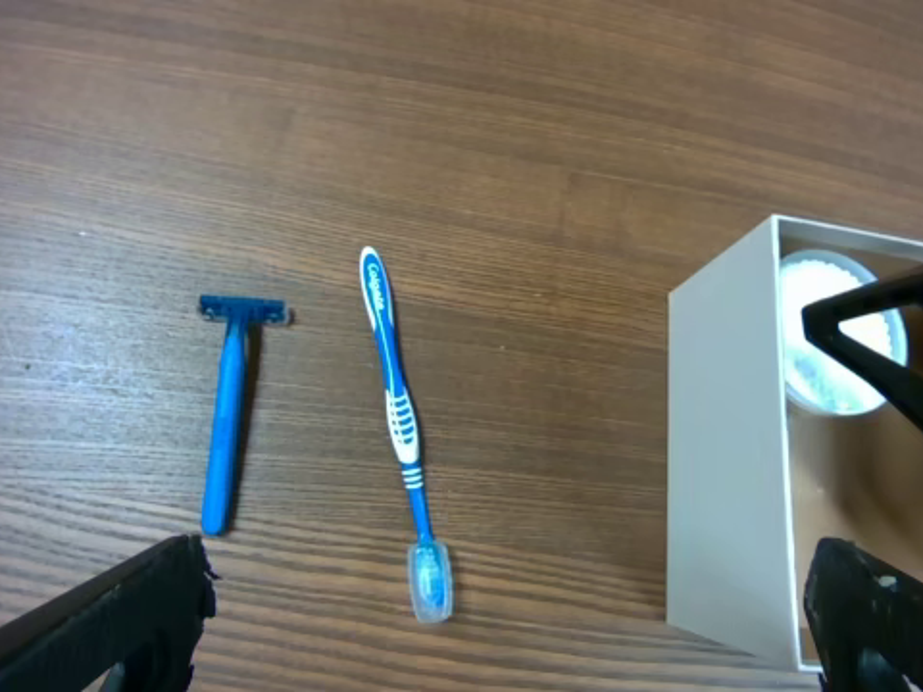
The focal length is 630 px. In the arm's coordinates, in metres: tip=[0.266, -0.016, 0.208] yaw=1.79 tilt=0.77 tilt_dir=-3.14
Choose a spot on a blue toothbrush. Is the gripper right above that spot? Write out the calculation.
Blue toothbrush: at (429, 579)
Where the gripper would land: (416, 544)
Gap right in the image ≈ 0.006 m
Gap up in the image ≈ -0.015 m
Image right, in the arm's axes = (cos(yaw), sin(yaw)) = (cos(1.79), sin(1.79)) = (-0.217, 0.976)
Image up, in the arm's axes = (-sin(yaw), cos(yaw)) = (-0.976, -0.217)
Move = gap right × image right + gap up × image up = 0.006 × (-0.217, 0.976) + (-0.015) × (-0.976, -0.217) = (0.013, 0.009) m
Goal = tip + move = (0.266, -0.016) + (0.013, 0.009) = (0.279, -0.007) m
Length of the move = √(0.013² + 0.009²) = 0.016 m
Lined up (within 0.02 m)? 0.016 < 0.02, so yes
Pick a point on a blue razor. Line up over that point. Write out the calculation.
Blue razor: at (247, 310)
Where the gripper would land: (416, 544)
Gap right in the image ≈ -0.087 m
Gap up in the image ≈ 0.109 m
Image right, in the arm's axes = (cos(yaw), sin(yaw)) = (cos(1.79), sin(1.79)) = (-0.217, 0.976)
Image up, in the arm's axes = (-sin(yaw), cos(yaw)) = (-0.976, -0.217)
Move = gap right × image right + gap up × image up = -0.087 × (-0.217, 0.976) + 0.109 × (-0.976, -0.217) = (-0.088, -0.109) m
Goal = tip + move = (0.266, -0.016) + (-0.088, -0.109) = (0.178, -0.125) m
Length of the move = √((-0.088)² + (-0.109)²) = 0.140 m
Already lined up (within 0.02 m)? 0.140 ≥ 0.02, so no
